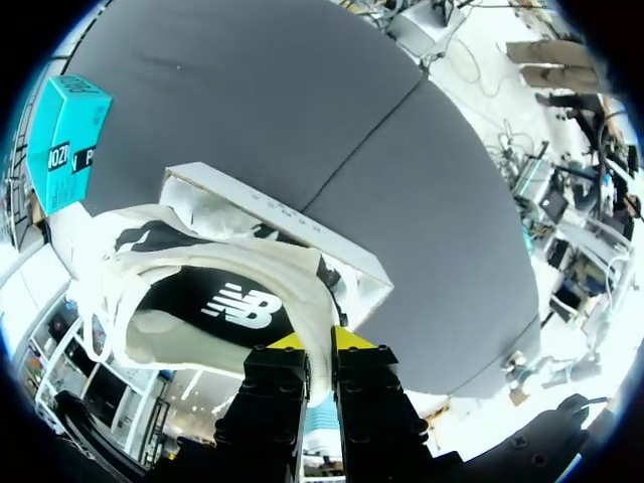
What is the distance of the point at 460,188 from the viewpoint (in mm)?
351

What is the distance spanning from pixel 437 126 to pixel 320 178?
24.0 cm

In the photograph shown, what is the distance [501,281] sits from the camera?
47.1 cm

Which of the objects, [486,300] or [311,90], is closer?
[311,90]

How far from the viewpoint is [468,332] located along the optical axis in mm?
551

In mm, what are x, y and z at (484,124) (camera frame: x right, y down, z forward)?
(340, -258, 291)

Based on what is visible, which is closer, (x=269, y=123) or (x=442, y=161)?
(x=269, y=123)

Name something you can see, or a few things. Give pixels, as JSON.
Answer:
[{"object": "sneaker", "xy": [200, 292]}, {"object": "shoebox", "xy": [292, 215]}]

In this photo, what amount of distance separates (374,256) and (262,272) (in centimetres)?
31.4

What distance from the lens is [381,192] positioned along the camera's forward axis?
1.148 ft

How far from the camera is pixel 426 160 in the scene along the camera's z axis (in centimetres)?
32.8

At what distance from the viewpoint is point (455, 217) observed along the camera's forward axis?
0.377 meters

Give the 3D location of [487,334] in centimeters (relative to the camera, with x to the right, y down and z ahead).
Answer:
(63.3, 33.6, 58.1)

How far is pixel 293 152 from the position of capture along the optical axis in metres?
0.314

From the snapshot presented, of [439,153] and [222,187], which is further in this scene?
[439,153]

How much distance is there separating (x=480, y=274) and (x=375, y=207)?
0.364 meters

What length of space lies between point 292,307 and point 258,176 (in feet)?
0.926

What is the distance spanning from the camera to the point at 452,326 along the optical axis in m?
0.521
